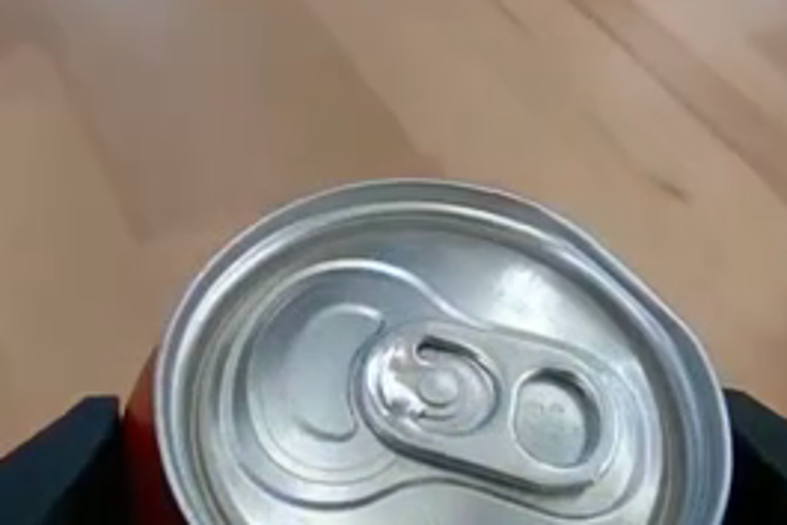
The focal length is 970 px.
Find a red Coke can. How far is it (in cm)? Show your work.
Pixel: (429, 505)
Edge pixels: (132, 487), (729, 487)
Apparent size = 729 - 132 = 597 px
Physical size ≈ 5.4 cm
Depth = focal length × physical size / apparent size = 970 × 5.4 / 597 = 8.8 cm
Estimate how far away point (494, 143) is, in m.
0.310
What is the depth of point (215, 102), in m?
0.317
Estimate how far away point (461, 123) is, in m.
0.315
